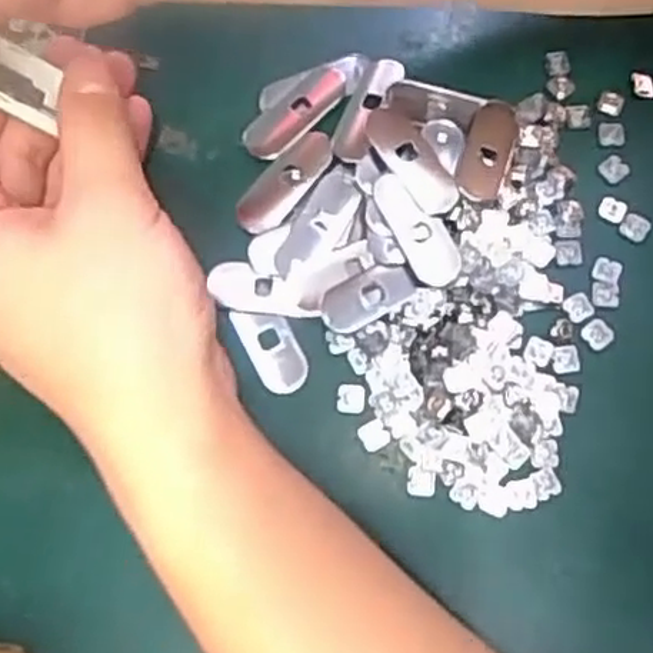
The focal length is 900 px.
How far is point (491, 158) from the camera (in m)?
0.361
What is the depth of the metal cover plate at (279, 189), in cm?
36.9
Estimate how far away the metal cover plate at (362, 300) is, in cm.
34.8
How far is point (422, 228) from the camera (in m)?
0.349
